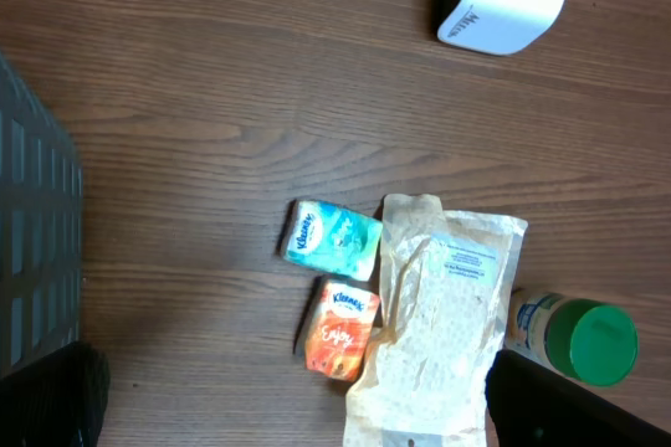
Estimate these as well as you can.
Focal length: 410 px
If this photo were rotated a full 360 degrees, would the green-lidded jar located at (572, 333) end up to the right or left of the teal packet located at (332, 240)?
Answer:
right
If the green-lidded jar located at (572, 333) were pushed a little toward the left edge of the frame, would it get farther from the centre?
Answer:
no
